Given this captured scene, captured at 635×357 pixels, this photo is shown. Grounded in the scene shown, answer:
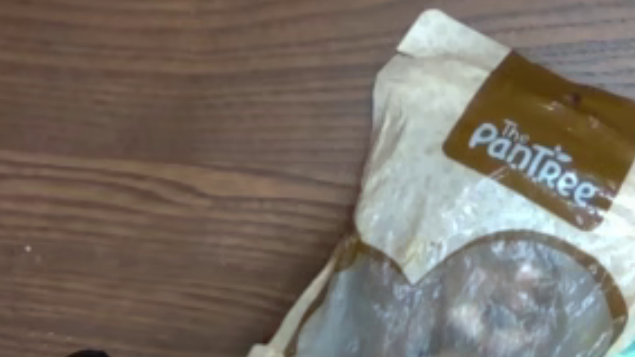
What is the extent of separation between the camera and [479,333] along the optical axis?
27.8 cm

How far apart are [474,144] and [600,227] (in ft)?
0.194

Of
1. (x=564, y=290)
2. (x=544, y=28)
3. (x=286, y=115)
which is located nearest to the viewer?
(x=564, y=290)

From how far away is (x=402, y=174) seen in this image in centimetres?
28.8

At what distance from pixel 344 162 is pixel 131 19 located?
11.9 centimetres

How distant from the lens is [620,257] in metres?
0.267

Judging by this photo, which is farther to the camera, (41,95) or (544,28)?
(41,95)

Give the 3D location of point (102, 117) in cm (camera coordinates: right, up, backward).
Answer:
(-9.4, 2.8, -35.6)

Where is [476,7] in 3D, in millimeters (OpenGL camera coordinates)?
(72, 78, -322)

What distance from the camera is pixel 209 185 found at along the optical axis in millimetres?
343

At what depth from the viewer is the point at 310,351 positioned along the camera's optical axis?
0.999 ft

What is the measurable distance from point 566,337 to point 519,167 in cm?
6.8

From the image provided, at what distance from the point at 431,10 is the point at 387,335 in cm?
14.5

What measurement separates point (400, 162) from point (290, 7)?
3.88 inches

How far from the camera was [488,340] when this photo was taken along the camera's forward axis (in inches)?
10.88

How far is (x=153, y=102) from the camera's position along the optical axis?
1.152 feet

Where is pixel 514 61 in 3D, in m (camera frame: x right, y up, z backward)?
(0.086, 0.051, -0.307)

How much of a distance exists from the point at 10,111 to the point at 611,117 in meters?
0.268

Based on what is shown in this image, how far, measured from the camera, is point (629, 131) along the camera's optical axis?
11.04 inches

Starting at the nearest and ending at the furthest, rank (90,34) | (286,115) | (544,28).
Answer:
1. (544,28)
2. (286,115)
3. (90,34)

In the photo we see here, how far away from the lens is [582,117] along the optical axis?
0.933ft

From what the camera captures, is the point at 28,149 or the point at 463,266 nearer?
the point at 463,266

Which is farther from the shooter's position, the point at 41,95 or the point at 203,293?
the point at 41,95
